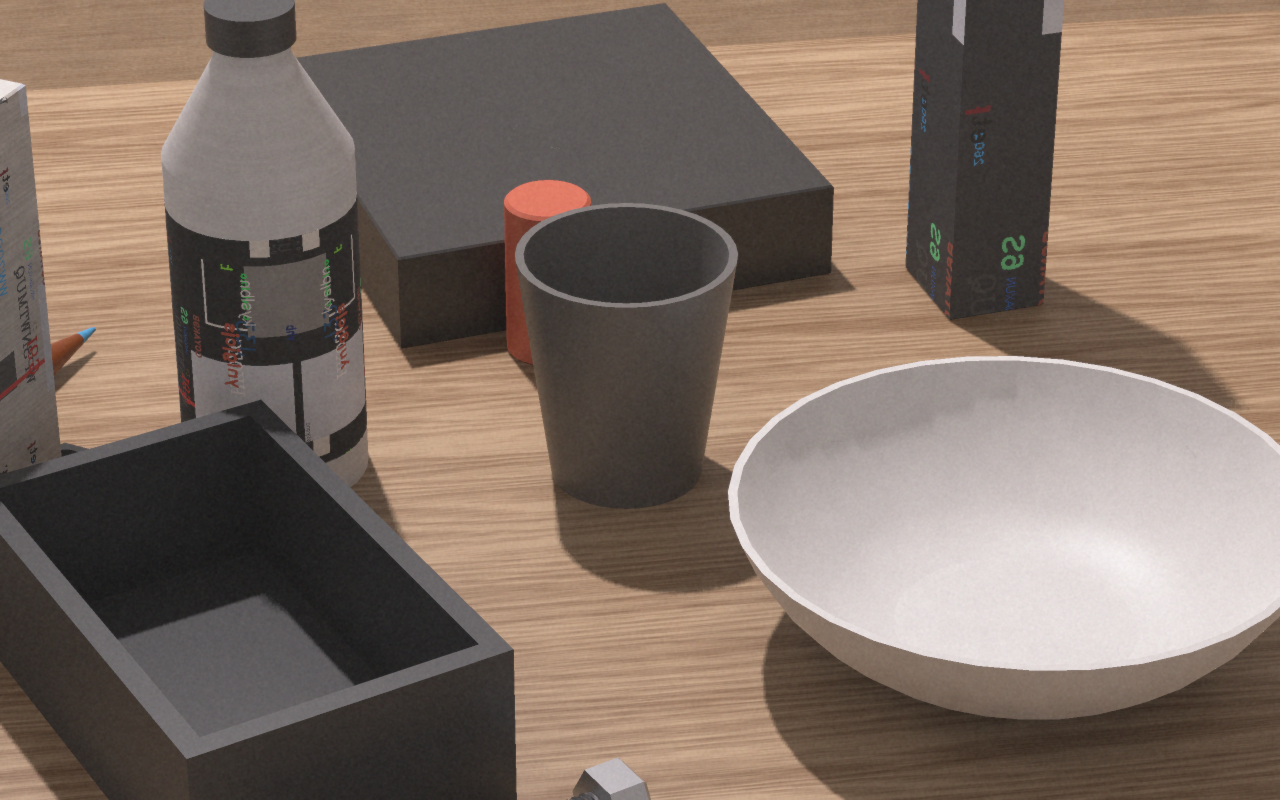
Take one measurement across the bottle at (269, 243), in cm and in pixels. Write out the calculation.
Physical span: about 6.4 cm
Opposite edges: (168, 249), (358, 239)
Span in pixels = sqrt((358 - 168)^2 + (249 - 239)^2) = 190 px
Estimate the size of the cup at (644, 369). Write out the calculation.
Physical span: about 10.6 cm
Opposite edges: (617, 203), (667, 501)
Span in pixels = sqrt((667 - 617)^2 + (501 - 203)^2) = 302 px
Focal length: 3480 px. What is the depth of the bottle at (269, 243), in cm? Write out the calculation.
Distance from the camera = focal length * physical span / span in pixels = 3480 * 6.4 / 190 = 117.2 cm
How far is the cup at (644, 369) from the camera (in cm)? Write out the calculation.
Distance from the camera = focal length * physical span / span in pixels = 3480 * 10.6 / 302 = 122.1 cm
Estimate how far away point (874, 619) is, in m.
1.145
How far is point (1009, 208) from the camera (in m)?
1.313
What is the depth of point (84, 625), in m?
1.050
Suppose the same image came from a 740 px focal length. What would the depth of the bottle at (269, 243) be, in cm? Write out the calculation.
Distance from the camera = focal length * physical span / span in pixels = 740 * 6.4 / 190 = 24.9 cm
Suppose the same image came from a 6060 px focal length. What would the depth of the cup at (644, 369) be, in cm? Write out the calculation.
Distance from the camera = focal length * physical span / span in pixels = 6060 * 10.6 / 302 = 212.7 cm
